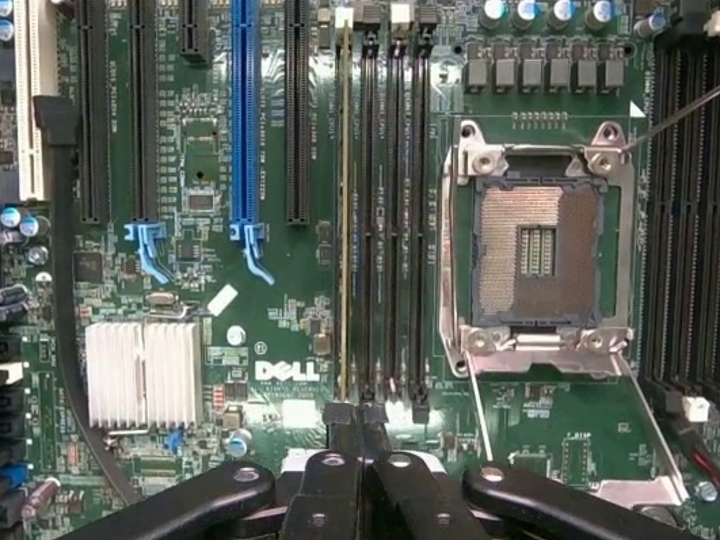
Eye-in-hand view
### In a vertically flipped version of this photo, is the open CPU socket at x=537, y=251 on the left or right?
right

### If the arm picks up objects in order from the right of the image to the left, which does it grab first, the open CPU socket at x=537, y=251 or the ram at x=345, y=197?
the open CPU socket

